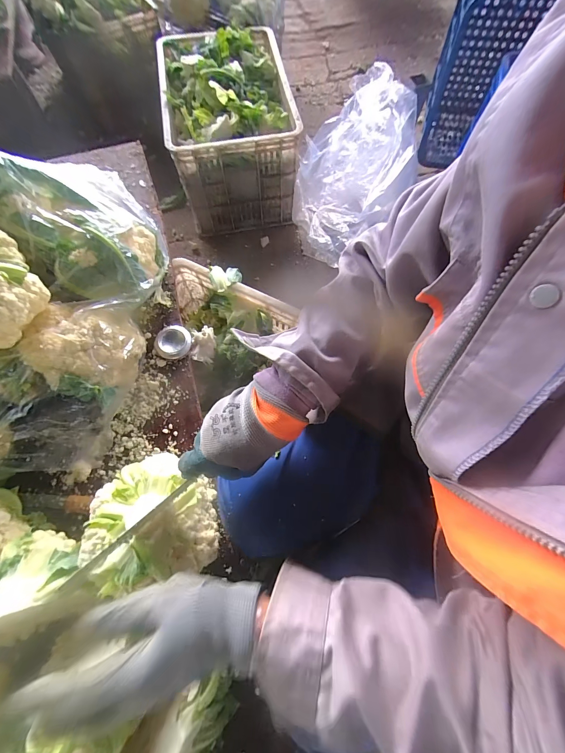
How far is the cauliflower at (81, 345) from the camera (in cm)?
46.0
